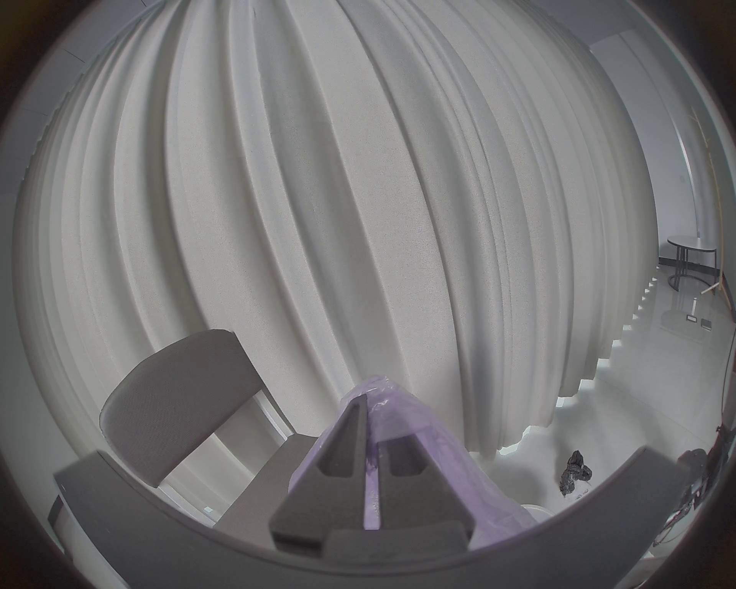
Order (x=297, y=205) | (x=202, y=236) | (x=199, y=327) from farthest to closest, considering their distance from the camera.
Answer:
(x=199, y=327) > (x=202, y=236) > (x=297, y=205)

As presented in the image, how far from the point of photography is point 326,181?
1.141 ft

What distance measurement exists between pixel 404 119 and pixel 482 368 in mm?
672

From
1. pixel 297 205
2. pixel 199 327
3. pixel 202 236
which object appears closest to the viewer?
pixel 297 205

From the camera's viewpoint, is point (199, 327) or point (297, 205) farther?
point (199, 327)

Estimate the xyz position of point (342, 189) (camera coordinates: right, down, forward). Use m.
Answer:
(-0.051, -0.219, 0.379)

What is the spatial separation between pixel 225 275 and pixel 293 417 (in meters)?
0.415

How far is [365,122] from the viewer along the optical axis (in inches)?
12.69

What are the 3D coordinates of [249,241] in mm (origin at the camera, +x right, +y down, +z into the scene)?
(-260, -119, 392)

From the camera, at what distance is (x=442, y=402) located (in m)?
0.482

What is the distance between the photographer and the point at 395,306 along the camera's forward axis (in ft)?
1.483

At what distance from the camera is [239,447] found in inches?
16.79

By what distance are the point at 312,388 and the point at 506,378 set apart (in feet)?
1.771

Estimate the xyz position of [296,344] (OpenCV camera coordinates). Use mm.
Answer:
(-173, 117, 462)

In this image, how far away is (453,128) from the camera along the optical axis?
31.2 centimetres

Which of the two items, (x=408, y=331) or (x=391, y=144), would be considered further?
(x=408, y=331)

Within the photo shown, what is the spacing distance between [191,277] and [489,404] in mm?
907

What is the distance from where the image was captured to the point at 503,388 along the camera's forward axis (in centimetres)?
48.1

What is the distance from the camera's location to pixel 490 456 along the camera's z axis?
554 millimetres

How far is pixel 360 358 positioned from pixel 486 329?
31.1 centimetres

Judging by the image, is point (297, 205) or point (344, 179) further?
point (344, 179)

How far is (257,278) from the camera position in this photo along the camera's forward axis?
0.405 metres

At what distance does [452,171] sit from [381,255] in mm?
239
